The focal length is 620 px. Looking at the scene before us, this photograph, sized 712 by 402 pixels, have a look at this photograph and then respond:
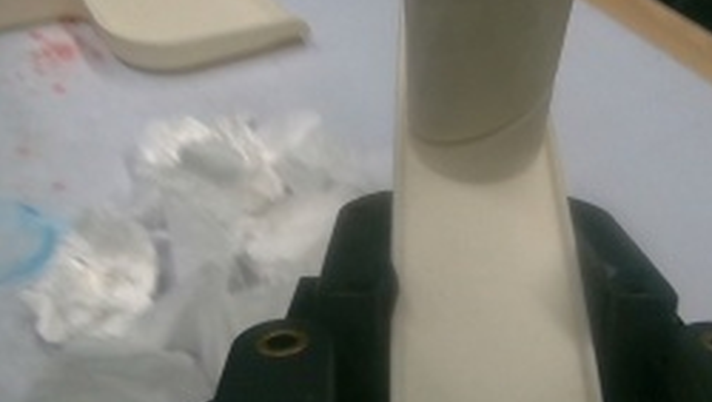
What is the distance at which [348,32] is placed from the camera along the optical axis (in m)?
0.374

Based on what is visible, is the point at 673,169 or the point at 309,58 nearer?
the point at 673,169

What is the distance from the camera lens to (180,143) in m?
0.295

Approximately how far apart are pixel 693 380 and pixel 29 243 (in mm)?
247

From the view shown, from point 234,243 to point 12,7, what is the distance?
0.636 feet

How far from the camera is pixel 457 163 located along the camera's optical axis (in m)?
0.102

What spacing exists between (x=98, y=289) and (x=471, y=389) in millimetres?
193

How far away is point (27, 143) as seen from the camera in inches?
11.33

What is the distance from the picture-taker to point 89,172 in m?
0.278

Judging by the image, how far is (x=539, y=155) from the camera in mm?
104

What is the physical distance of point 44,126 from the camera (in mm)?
296

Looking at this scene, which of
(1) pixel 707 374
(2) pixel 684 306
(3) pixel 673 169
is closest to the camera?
(1) pixel 707 374

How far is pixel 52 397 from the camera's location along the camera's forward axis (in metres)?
0.206

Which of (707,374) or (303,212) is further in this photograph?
(303,212)

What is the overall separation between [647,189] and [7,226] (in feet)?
0.938

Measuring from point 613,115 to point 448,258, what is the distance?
0.288 m

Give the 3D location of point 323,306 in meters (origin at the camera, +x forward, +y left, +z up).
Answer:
(0.079, 0.004, -0.013)

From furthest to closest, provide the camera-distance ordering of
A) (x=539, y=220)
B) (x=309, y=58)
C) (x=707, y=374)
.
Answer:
1. (x=309, y=58)
2. (x=539, y=220)
3. (x=707, y=374)

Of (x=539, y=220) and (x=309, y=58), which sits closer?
(x=539, y=220)

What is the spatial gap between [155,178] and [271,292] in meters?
0.080

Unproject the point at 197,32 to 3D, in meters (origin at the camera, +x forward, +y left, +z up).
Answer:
(0.357, 0.086, 0.093)

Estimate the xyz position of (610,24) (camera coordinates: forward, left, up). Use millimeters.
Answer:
(415, -176, 122)

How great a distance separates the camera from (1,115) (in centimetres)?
30.0
